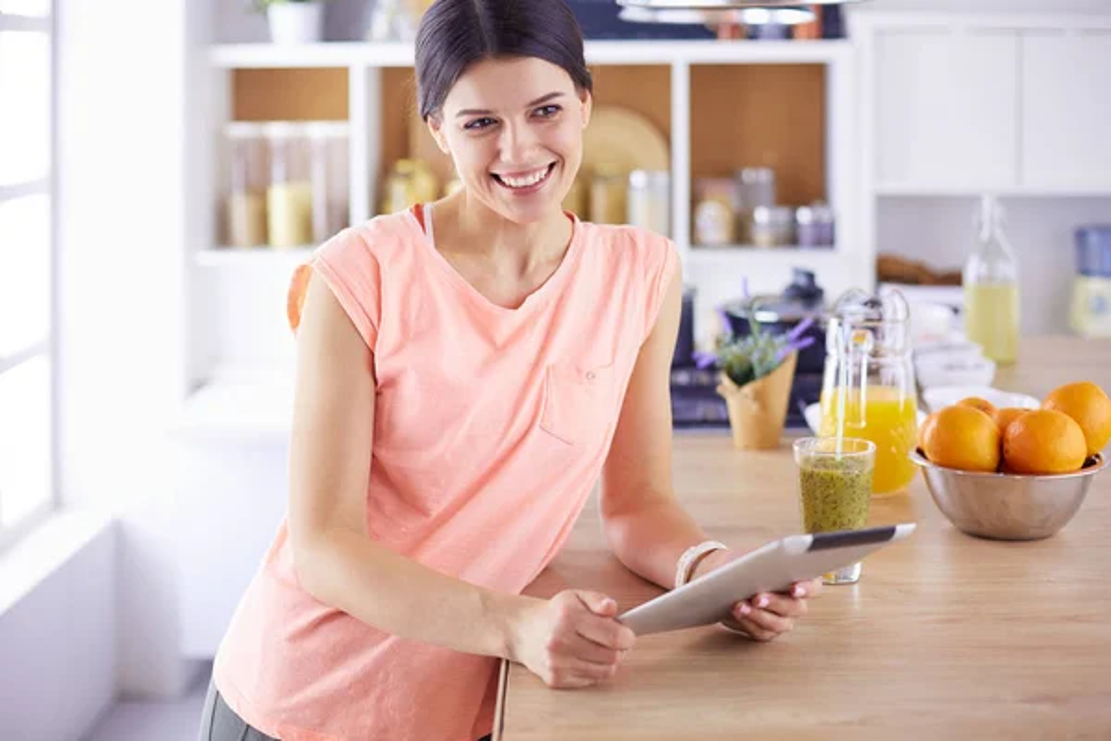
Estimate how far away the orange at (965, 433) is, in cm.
161.2
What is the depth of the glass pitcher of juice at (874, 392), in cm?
187.8
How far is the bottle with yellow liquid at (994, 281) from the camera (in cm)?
292.6
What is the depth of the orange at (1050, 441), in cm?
157.0
